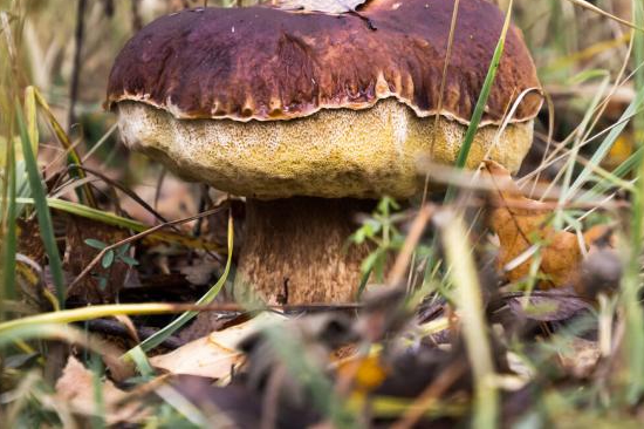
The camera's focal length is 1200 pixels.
Q1. How far off is the mushroom stem from whoever took this picture?
A1. 39.4 centimetres.

Q2. Next, the distance between the mushroom @ x=321, y=110 and the fallen dry leaf @ x=212, y=351.
A2. 7.4 centimetres.

Q3. Guess how far the mushroom cap @ x=331, y=52 is from the lens.
A3. 34.6 centimetres.

Q4. So how far is the mushroom cap @ x=331, y=52 from the green grass blade @ x=481, y=99?
A4. 4.5 centimetres.

Q5. Estimate how far from the lens the green grass blade @ x=481, y=99 is.
A5. 34.1 centimetres.

